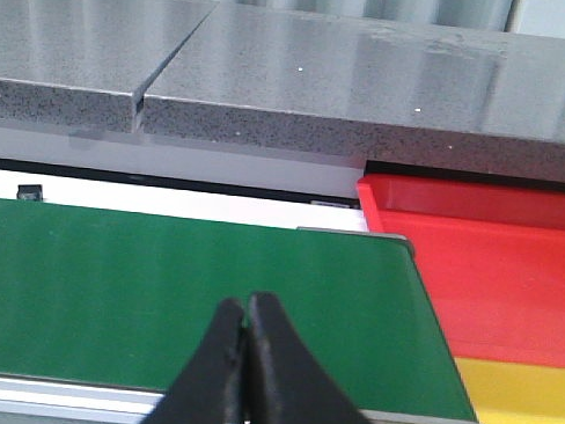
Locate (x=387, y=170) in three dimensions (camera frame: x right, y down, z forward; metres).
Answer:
(0.100, -0.040, 0.554)

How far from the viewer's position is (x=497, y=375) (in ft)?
1.159

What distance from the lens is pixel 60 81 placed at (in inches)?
20.16

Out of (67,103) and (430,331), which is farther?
(67,103)

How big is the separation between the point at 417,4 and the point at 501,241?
683mm

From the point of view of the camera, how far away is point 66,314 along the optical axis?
0.280 m

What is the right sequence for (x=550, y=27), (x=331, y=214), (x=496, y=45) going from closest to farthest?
(x=331, y=214) → (x=496, y=45) → (x=550, y=27)

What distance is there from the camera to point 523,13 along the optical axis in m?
1.061

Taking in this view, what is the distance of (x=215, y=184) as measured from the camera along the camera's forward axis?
0.569m

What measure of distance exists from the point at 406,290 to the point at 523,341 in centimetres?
13.1

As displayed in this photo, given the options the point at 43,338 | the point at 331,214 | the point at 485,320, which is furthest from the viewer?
the point at 331,214

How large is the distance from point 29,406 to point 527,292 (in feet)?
1.246

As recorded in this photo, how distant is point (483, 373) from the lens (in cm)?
35.3

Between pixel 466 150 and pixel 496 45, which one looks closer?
pixel 466 150

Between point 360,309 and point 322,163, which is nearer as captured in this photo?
point 360,309

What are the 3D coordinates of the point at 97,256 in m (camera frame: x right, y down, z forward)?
(-0.107, 0.026, 0.326)

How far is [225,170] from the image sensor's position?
55.9 centimetres

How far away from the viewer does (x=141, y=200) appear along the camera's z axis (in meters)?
0.530

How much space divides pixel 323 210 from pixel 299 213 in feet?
0.086

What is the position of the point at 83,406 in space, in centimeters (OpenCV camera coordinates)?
(-8.6, 8.4, 24.7)

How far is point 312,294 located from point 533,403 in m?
0.151

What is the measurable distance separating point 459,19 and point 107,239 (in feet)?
3.163

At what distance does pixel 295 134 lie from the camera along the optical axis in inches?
20.60
